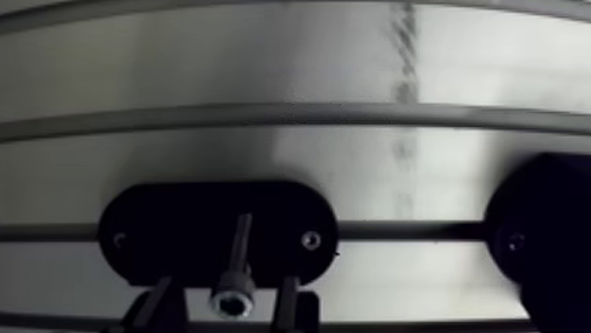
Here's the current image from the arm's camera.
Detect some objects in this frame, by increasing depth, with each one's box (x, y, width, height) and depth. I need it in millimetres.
1. metal hex socket bolt: [210, 213, 45, 106]; 177 mm
2. black oval plate: [98, 182, 241, 106]; 211 mm
3. metal hex socket bolt: [508, 233, 18, 19]; 214 mm

